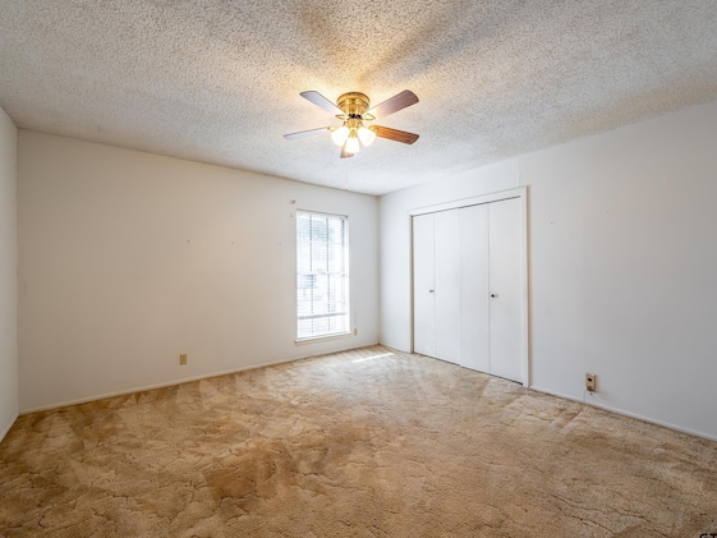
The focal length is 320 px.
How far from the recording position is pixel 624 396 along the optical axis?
291 centimetres

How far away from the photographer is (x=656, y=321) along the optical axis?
2.76m

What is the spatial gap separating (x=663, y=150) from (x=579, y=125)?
0.63m

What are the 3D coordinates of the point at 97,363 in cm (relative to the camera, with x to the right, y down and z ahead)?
(-252, 91, 299)

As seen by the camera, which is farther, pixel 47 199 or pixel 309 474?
pixel 47 199

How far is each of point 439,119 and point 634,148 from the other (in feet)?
5.54

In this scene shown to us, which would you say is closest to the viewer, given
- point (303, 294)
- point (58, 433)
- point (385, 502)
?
point (385, 502)

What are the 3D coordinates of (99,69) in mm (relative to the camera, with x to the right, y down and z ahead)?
(-1625, -1245, 1948)

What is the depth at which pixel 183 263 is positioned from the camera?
351cm

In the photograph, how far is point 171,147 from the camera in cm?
318

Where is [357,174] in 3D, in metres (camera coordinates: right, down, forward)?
(-0.03, -1.21, 4.15)

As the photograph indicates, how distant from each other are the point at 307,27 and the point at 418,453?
2.66 m

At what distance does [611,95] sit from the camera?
2409 millimetres

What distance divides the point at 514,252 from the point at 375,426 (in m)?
2.41

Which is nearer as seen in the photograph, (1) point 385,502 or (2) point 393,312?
(1) point 385,502

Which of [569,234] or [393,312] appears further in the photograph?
[393,312]

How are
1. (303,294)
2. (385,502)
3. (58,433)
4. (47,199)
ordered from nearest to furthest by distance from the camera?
(385,502)
(58,433)
(47,199)
(303,294)

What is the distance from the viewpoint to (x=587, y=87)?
7.58ft

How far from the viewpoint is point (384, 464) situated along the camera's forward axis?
2.10 metres

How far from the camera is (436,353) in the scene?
456 centimetres

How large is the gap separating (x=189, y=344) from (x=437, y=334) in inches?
124

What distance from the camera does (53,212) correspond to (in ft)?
9.22

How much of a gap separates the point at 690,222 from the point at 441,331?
264 centimetres
